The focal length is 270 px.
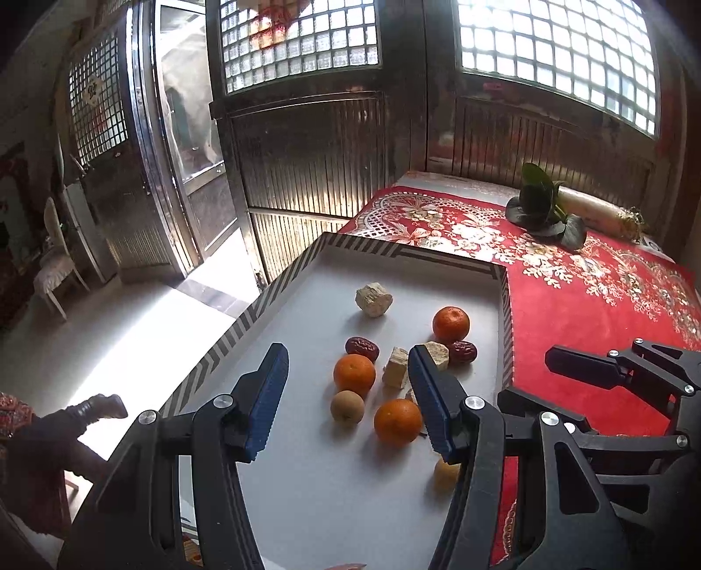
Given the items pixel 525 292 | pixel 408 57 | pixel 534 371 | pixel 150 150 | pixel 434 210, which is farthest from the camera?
pixel 150 150

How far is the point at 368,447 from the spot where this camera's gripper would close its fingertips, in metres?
0.09

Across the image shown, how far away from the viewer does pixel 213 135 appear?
1.70m

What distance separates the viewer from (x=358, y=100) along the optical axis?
24.99 inches

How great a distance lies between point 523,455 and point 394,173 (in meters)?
0.79

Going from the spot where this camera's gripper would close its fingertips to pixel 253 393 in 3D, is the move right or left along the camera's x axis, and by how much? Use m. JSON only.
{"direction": "left", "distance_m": 0.032}

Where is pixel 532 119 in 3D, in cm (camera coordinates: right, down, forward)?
(46.4, -41.9, 46.1)

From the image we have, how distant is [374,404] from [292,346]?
0.09 metres

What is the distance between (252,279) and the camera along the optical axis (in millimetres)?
1630

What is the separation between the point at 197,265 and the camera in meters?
1.83

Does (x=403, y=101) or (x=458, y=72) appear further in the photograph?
(x=403, y=101)

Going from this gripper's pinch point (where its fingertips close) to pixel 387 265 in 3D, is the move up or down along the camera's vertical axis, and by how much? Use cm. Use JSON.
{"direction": "up", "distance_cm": 5.9}

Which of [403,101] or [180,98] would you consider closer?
[403,101]

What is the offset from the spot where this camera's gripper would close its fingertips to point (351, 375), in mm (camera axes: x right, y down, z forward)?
(3, 28, 55)

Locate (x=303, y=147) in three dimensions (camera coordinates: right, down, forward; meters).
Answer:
(-0.146, -0.463, 0.813)

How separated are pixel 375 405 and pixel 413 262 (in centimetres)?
17.2

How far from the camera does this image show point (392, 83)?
56.3cm

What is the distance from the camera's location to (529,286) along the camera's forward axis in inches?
11.08

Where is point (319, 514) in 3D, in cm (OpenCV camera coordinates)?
(-1.8, 14.6, 12.6)

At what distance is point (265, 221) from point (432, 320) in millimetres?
1008

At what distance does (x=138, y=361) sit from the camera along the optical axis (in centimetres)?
111.9

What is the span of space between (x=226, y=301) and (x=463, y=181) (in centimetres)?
138.6

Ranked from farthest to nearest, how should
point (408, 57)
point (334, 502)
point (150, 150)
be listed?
point (150, 150), point (408, 57), point (334, 502)

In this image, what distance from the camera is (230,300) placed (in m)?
1.49

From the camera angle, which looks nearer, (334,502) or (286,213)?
(334,502)

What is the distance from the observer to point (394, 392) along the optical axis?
197 millimetres

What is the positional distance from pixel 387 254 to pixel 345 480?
24.0cm
